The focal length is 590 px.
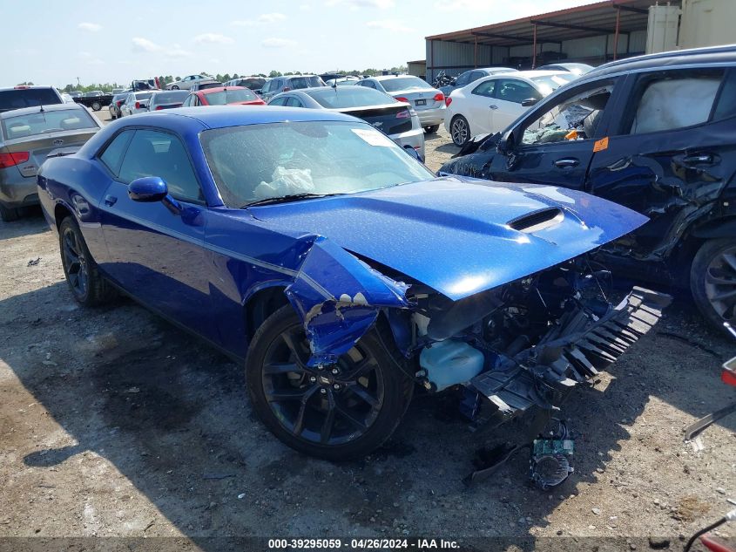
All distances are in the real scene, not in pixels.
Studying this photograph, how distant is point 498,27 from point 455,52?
5.08 meters

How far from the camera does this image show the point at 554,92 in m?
5.09

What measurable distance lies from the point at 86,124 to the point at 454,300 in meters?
8.62

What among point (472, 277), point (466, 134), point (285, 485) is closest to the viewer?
point (472, 277)

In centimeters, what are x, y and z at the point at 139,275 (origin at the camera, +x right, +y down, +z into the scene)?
(-159, -1, 411)

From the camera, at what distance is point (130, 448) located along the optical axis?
3.19 meters

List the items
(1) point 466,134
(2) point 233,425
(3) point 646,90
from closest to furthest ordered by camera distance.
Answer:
(2) point 233,425 → (3) point 646,90 → (1) point 466,134

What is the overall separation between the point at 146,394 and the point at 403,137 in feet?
21.6

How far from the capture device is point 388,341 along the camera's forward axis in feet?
8.73

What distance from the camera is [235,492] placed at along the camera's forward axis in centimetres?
280

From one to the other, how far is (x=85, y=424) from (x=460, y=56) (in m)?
33.9

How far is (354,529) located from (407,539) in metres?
0.23

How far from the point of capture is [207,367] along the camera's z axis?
404 centimetres

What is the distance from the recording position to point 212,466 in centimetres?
300

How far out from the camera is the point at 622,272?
4.41 m

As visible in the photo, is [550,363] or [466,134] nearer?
[550,363]

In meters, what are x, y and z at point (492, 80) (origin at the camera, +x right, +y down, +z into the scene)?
(2.51, -3.93, 11.86)

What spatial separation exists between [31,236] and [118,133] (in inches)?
178

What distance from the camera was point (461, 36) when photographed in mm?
31641

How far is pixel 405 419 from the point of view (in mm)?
3305

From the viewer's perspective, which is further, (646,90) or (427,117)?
(427,117)

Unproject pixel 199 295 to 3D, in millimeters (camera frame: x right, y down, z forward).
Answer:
(-992, 112, 3459)
